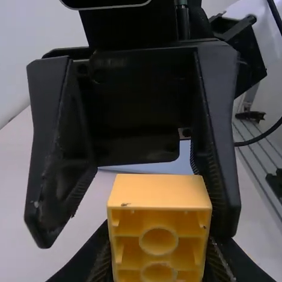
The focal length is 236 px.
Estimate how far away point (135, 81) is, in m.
0.122
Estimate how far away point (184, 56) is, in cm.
11.6
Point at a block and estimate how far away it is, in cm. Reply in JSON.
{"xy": [160, 192], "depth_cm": 7.6}
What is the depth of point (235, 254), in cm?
6.3
